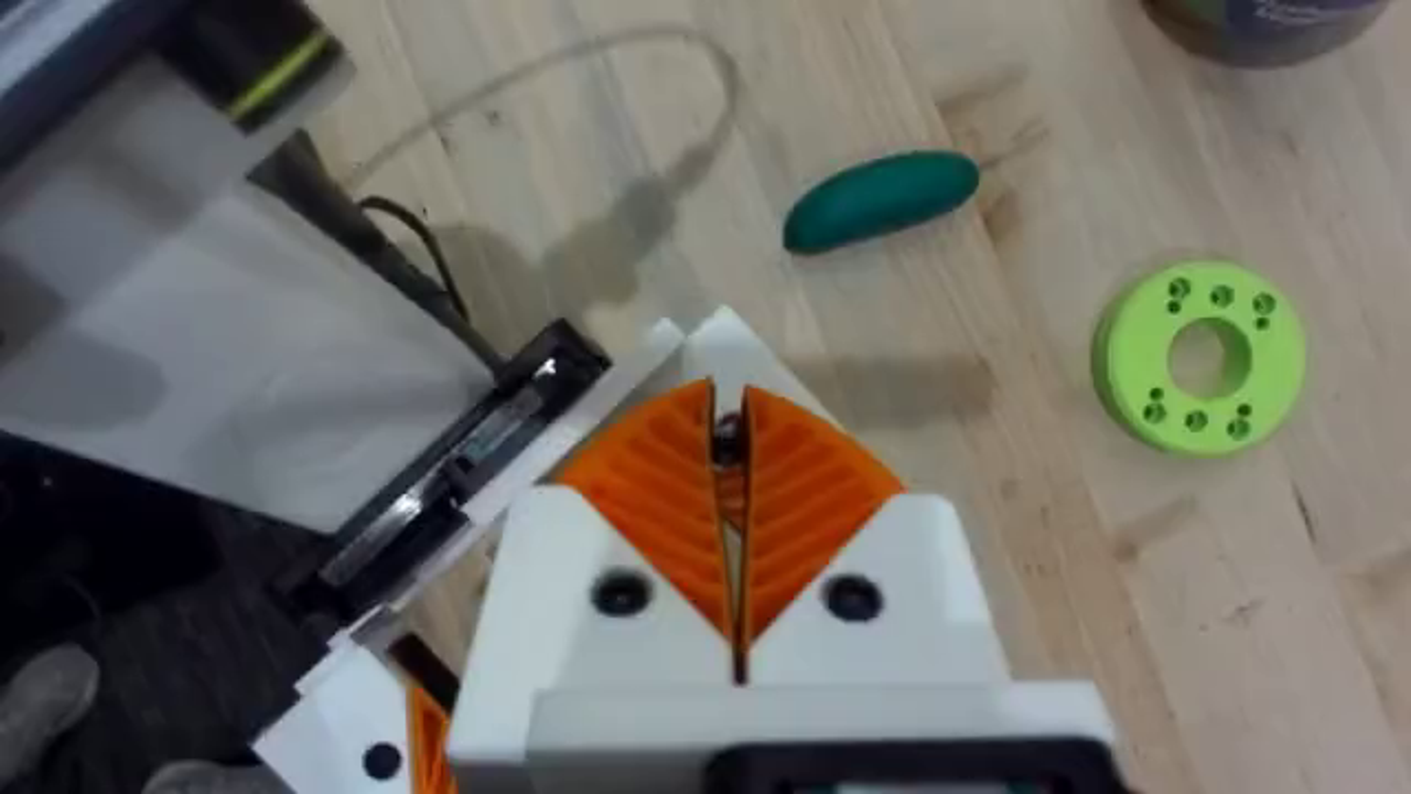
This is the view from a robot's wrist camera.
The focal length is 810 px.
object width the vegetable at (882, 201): 3 centimeters
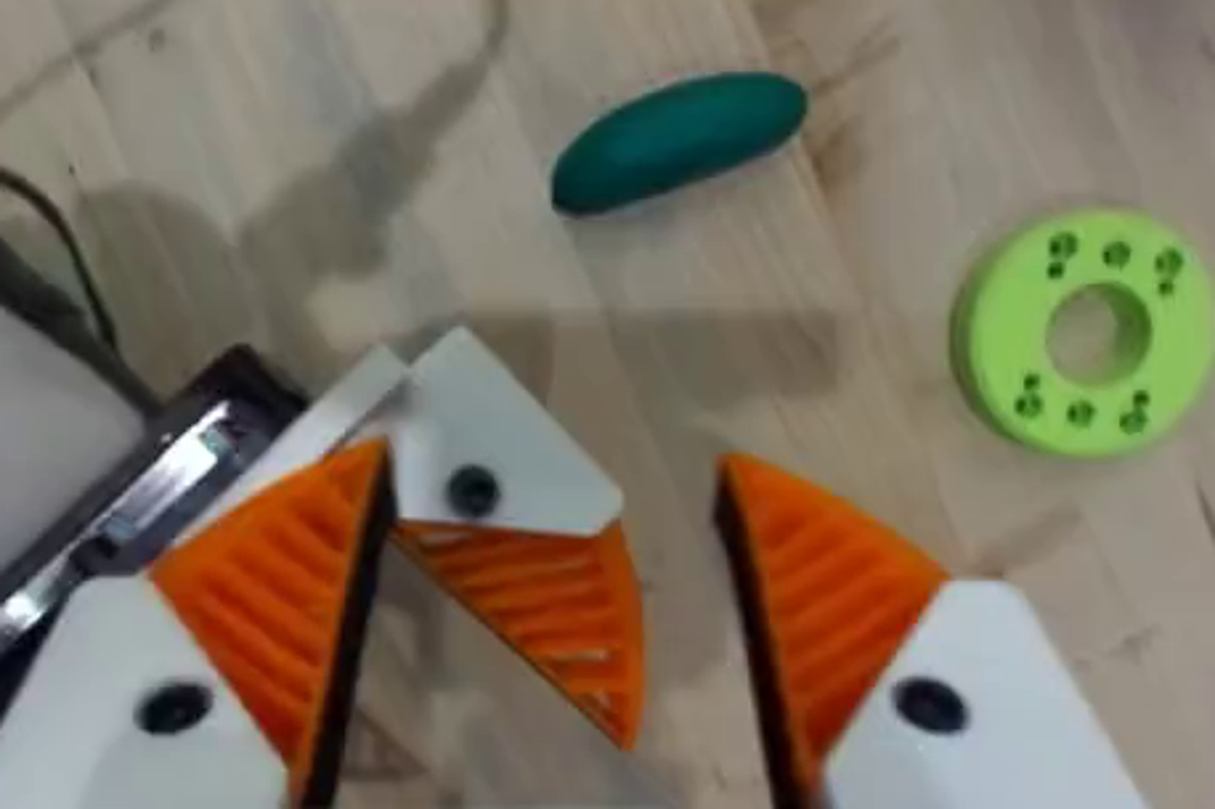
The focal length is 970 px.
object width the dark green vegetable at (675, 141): 3 centimeters
